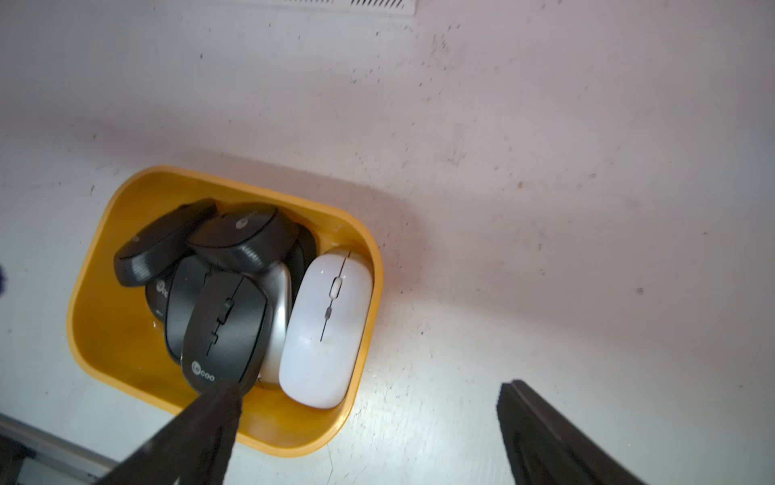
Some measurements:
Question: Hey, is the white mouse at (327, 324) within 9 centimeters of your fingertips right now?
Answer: no

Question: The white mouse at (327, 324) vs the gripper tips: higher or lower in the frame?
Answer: higher

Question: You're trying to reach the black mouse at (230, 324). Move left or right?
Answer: left

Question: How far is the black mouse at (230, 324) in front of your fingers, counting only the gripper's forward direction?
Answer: approximately 9.8 centimeters

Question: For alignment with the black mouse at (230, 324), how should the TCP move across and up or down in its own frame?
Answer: left by 11.4 centimeters / down by 5.9 centimeters

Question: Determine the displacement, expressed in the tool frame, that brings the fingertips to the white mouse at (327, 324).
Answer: left by 3.9 centimeters / down by 5.8 centimeters / forward by 9.8 centimeters

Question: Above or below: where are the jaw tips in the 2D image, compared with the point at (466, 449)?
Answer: above

